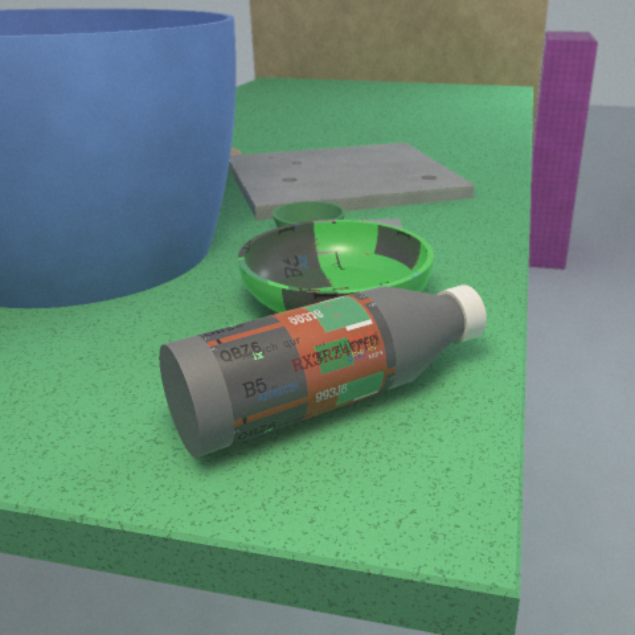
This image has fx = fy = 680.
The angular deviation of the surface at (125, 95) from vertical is 5 degrees.
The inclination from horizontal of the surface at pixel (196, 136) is 81 degrees.
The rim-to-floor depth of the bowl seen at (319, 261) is 2.8 centimeters.
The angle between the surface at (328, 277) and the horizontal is 0 degrees.
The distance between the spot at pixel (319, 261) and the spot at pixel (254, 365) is 20.1 centimeters.
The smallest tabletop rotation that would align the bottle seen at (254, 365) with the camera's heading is 62 degrees.
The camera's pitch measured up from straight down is 63 degrees.
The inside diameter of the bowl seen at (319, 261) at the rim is 11.5 centimeters.
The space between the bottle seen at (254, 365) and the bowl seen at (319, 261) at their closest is 1.3 centimeters.
